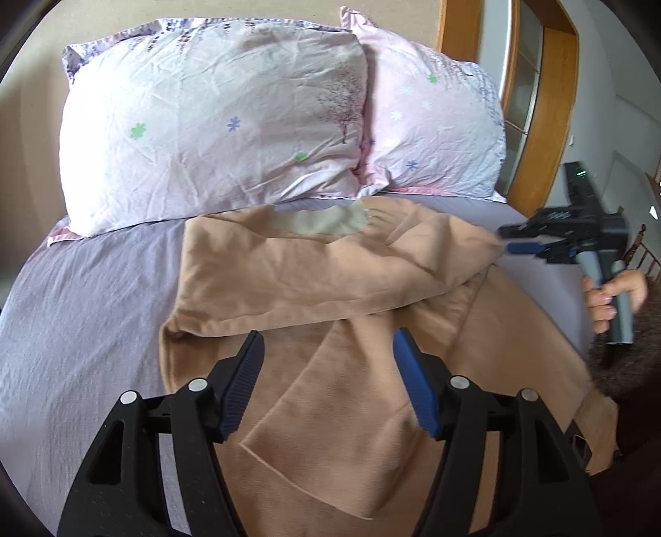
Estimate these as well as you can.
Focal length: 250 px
The spot at pixel x=371, y=431: more than 70 mm from the lens or not? Write 1 for yes and 0 for no.
Answer: 1
The spot at pixel x=334, y=423: more than 60 mm from the lens or not? Write 1 for yes and 0 for no.
Answer: 1
The spot at pixel x=428, y=319: more than 400 mm from the lens or not? Write 1 for yes and 0 for no.
Answer: 0
The spot at pixel x=200, y=68: more than 170 mm from the lens or not? Write 1 for yes and 0 for no.
Answer: 1
The spot at pixel x=398, y=145: more than 300 mm from the lens or not? Write 1 for yes and 0 for no.
Answer: 1
The spot at pixel x=433, y=177: more than 730 mm from the lens or not? Write 1 for yes and 0 for no.
Answer: 0
